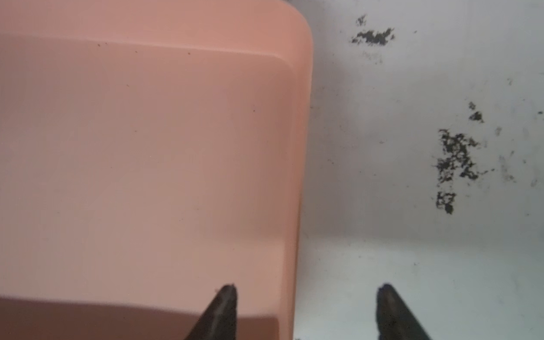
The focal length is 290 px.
Seen from the camera, pixel column 185, row 163 lies at a depth of 7 in.
The picture puts pixel column 74, row 287 at a depth of 7 in.
Going straight from pixel column 74, row 287 to pixel column 216, row 178 covers 4 in.
In camera coordinates, pixel column 225, row 80 has a depth of 7 in.
From the lens, pixel column 37, row 288 is about 7 in away.
